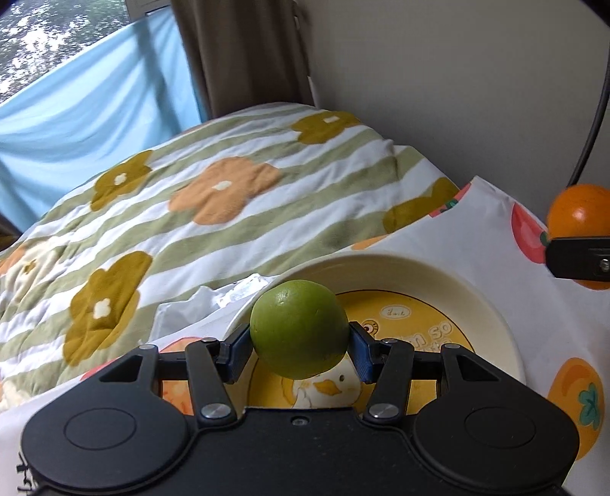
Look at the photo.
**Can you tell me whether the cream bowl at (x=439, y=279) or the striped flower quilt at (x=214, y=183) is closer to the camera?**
Pretty sure it's the cream bowl.

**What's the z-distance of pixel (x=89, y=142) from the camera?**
Close to 97.0 centimeters.

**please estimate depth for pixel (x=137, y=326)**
Close to 42.3 centimeters.

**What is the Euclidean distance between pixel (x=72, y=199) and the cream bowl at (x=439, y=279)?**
117.3 centimeters or so.

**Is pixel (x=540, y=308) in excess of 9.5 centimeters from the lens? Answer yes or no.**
Yes.

